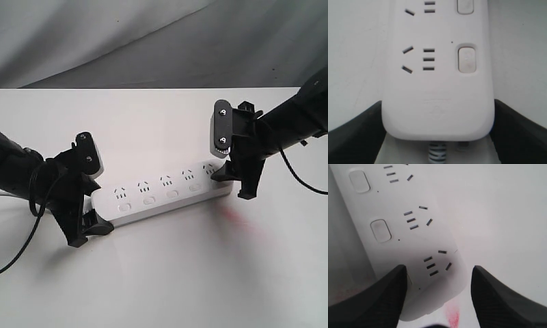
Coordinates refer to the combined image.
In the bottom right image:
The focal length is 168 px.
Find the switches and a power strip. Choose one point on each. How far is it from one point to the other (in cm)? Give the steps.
Switches: at (381, 230), depth ≈ 13.2 cm
Power strip: at (431, 249), depth ≈ 14.3 cm
Gap in the image plane ≈ 4.2 cm
Depth gap = 14.3 − 13.2 = 1.1 cm
Distance = √(gap in the image plane² + depth gap²) = √(4.2² + 1.1²) = 4.3 cm
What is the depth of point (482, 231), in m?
0.202
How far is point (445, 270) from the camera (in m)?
0.145
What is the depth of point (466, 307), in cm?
18.2
